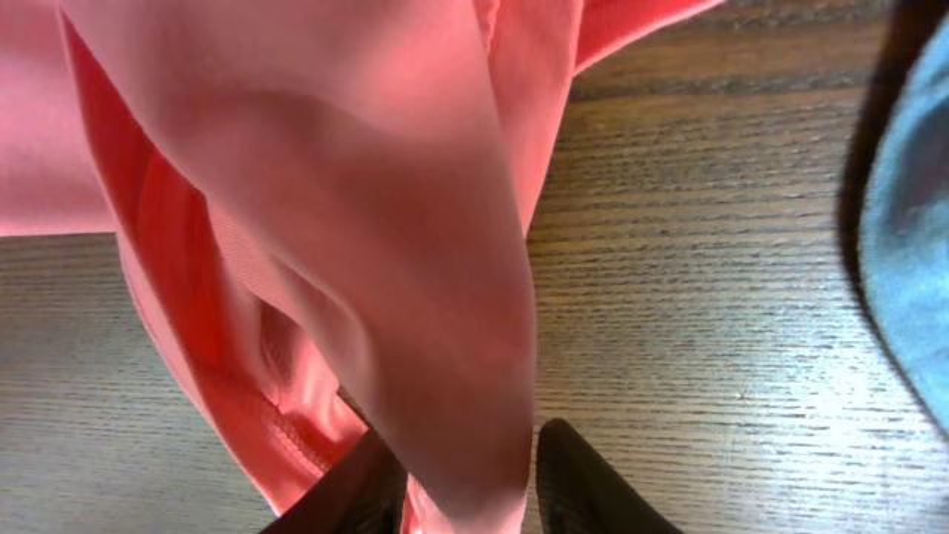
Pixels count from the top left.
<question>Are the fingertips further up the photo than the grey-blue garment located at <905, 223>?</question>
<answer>no</answer>
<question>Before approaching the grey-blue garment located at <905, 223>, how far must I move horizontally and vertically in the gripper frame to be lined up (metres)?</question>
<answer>right by 0.076 m; up by 0.043 m</answer>
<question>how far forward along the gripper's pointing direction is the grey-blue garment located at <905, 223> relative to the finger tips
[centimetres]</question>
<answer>0.7 cm</answer>
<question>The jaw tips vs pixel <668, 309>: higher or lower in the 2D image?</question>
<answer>lower</answer>
